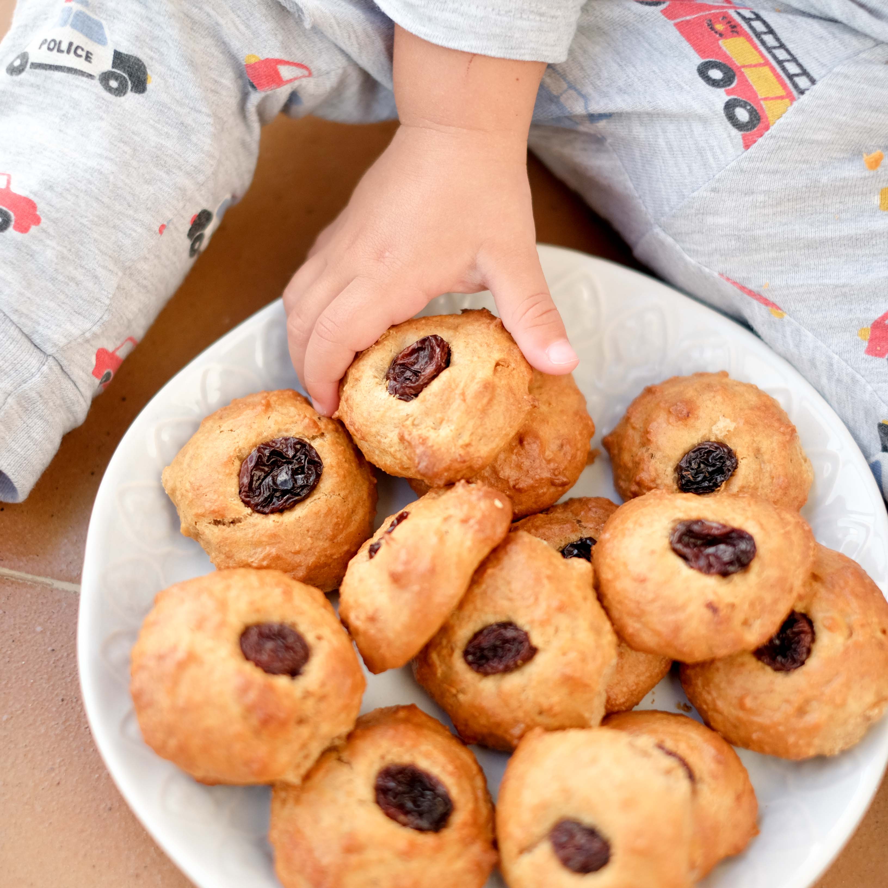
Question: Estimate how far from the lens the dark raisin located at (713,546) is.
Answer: Around 9.6 inches

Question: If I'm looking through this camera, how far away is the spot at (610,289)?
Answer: Around 12.2 inches

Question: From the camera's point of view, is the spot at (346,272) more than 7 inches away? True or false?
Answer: True

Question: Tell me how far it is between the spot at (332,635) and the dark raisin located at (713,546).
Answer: Around 3.3 inches

